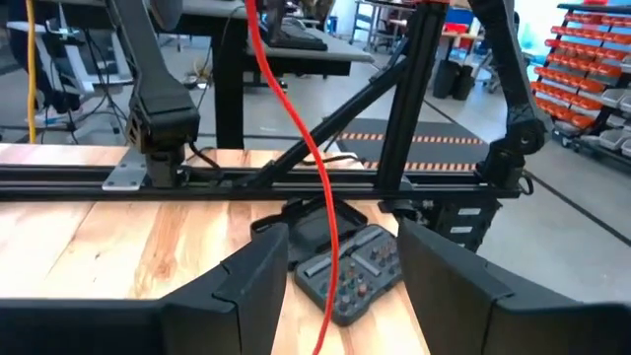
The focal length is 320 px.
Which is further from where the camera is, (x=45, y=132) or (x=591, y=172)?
(x=591, y=172)

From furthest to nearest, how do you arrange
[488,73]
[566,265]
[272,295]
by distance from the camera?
1. [488,73]
2. [566,265]
3. [272,295]

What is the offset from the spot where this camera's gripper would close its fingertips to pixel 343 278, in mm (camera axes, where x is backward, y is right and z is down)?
(-262, 20, 95)

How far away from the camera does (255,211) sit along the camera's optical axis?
1.612ft

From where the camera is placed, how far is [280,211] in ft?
1.63

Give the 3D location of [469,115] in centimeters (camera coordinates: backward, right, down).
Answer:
(-366.8, 174.9, -74.7)

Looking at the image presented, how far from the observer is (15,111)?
219.0cm

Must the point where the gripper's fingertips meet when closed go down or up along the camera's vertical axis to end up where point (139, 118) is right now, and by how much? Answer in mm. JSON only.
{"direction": "up", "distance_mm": 100}

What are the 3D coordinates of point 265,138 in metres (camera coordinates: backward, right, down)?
(-2.490, -0.407, -0.327)

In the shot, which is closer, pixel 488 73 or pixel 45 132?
pixel 45 132

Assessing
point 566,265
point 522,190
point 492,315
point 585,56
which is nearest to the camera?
point 492,315

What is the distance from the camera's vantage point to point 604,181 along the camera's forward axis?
8.681 ft

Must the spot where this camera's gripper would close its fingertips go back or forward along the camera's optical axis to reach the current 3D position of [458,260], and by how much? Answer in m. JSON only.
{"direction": "back", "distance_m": 0.035}

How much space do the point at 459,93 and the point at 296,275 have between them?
4.39 meters

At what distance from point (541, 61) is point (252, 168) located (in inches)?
166.03

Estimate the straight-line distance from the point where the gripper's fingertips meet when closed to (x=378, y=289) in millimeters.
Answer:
285

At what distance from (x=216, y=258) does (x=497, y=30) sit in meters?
0.59

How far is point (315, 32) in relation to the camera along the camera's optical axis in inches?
42.70

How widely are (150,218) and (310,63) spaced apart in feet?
1.93

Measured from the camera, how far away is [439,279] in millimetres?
77

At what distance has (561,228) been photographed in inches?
77.90

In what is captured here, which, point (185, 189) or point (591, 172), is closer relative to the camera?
point (185, 189)

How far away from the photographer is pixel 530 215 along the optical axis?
2076 millimetres

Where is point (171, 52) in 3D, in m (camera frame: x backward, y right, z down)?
(-3.957, -1.833, -1.594)

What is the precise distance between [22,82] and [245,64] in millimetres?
2957

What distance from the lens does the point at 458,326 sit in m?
0.07

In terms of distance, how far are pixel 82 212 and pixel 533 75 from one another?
4.40 m
